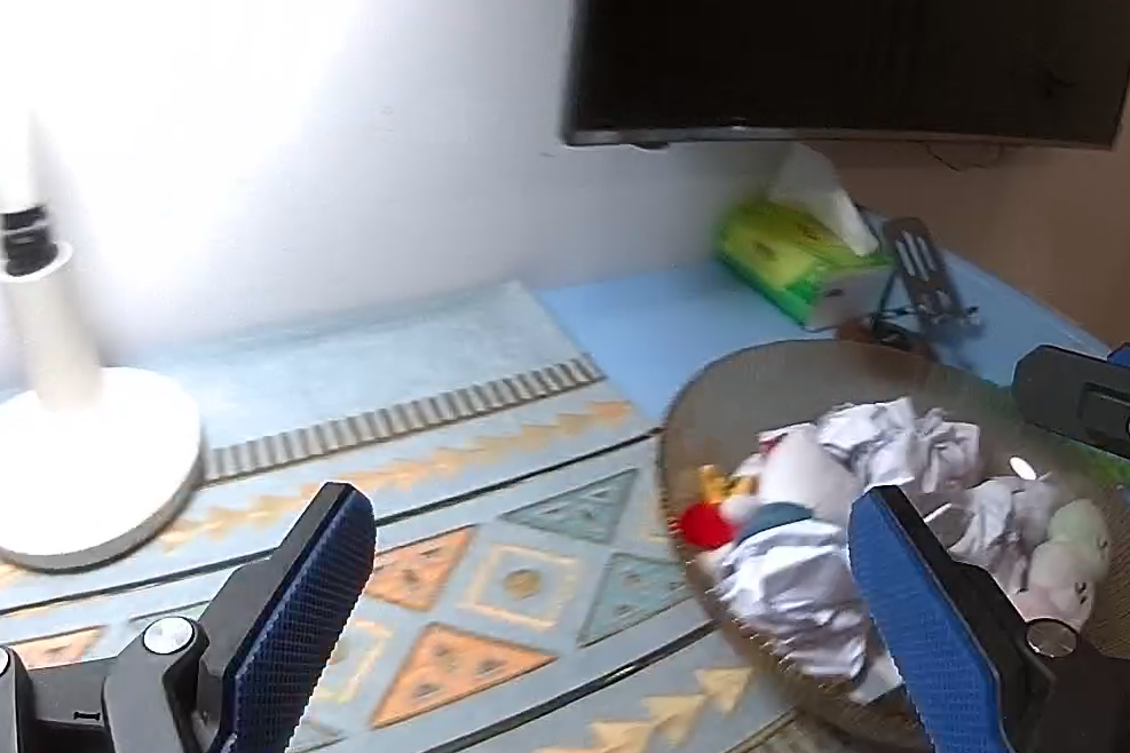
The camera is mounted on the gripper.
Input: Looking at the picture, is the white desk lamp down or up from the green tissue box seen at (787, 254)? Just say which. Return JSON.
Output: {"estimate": "down"}
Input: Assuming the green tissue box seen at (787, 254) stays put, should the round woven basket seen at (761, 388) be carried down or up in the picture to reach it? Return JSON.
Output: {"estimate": "up"}
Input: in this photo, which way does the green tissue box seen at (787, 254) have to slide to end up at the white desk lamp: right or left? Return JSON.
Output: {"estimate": "left"}
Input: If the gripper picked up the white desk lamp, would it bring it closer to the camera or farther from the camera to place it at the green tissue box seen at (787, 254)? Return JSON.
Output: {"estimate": "farther"}
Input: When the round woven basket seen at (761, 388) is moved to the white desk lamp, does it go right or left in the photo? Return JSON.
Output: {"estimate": "left"}
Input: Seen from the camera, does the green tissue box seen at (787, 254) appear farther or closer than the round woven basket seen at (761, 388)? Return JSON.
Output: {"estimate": "farther"}
